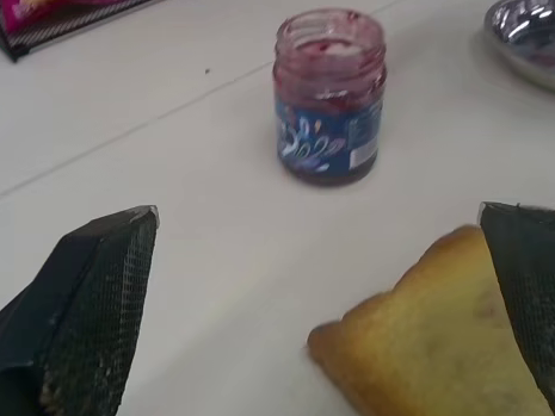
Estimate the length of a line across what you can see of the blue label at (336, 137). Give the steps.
Actual span ≈ 5.2 cm
Edge pixels: (277, 137), (376, 138)
Apparent span = √((376 − 277)² + (138 − 137)²) = 99 px
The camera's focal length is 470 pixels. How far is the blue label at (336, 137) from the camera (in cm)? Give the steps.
Distance = focal length × actual span / apparent span = 470 × 5.2 / 99 = 24.7 cm
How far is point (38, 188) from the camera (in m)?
0.265
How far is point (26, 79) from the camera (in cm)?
35.3
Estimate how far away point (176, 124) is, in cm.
30.3
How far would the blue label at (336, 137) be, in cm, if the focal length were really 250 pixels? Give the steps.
Distance = focal length × actual span / apparent span = 250 × 5.2 / 99 = 13.1 cm
